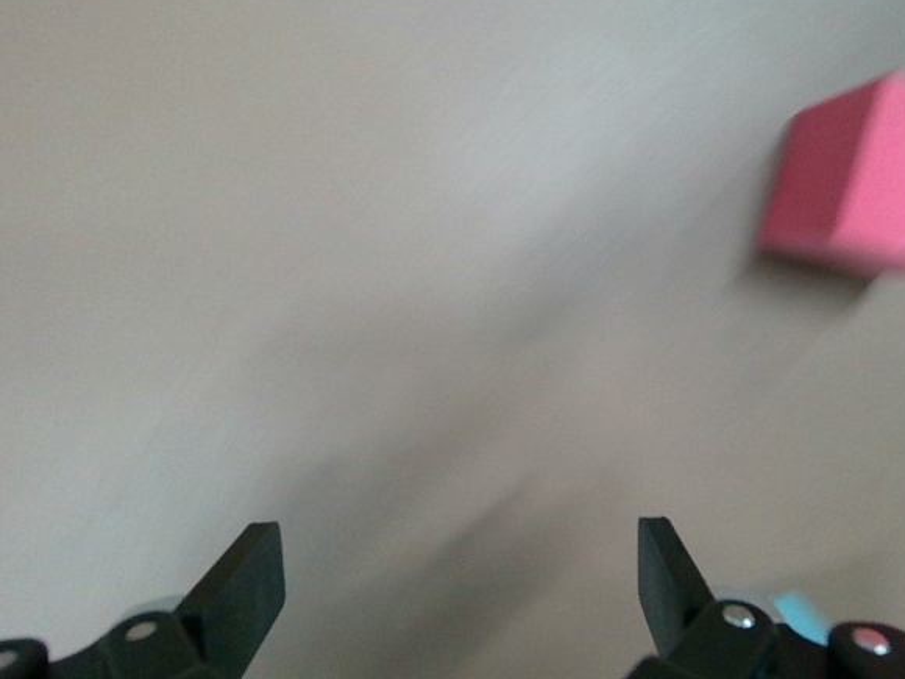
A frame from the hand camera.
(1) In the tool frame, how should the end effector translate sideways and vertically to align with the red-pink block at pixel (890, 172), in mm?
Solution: 154 mm right / 102 mm up
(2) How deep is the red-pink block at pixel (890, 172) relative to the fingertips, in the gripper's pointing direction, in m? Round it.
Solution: about 0.07 m
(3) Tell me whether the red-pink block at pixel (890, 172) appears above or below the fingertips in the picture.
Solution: above
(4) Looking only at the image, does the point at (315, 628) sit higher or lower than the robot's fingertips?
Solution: lower
